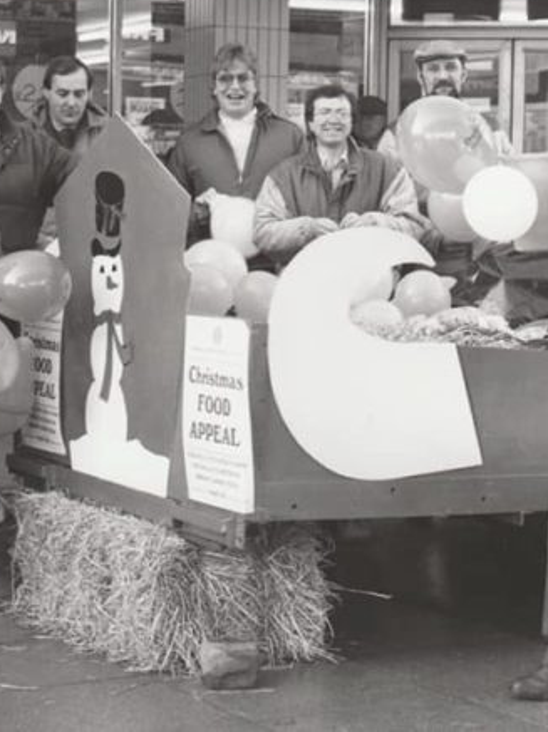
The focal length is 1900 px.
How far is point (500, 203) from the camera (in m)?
6.24
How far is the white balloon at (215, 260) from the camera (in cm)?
710.5
